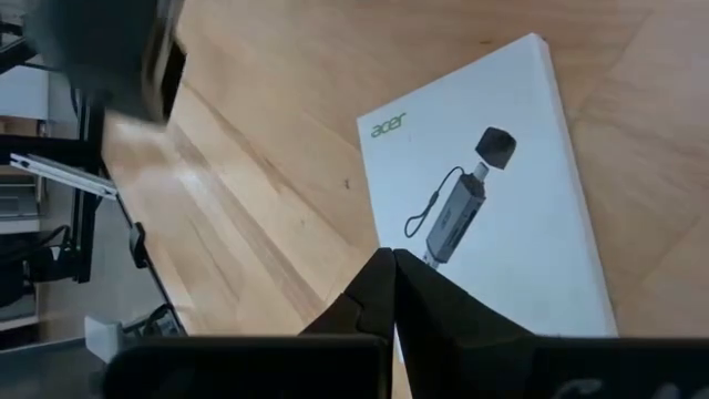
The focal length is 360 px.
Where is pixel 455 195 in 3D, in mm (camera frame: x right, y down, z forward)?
(41, -3, 150)

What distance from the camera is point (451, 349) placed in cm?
5.6

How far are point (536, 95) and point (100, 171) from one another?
681mm

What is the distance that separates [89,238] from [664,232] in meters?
0.82

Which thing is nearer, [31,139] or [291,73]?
[291,73]

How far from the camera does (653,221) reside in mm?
112

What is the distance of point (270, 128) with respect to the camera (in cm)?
25.4

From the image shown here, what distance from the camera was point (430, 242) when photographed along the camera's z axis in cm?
15.9

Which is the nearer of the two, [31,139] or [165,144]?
[165,144]

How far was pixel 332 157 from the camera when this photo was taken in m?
0.21

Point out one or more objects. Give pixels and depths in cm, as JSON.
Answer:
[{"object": "white acer box", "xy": [504, 200], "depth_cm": 13.2}]

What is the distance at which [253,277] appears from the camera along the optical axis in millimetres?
279

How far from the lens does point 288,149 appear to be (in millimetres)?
241

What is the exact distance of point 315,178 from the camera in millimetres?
225

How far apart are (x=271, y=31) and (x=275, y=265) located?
16.4cm

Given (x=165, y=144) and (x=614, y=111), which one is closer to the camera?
(x=614, y=111)

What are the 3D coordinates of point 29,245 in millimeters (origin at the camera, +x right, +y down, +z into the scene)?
(-590, 79, 643)

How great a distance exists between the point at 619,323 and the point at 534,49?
10.0 cm
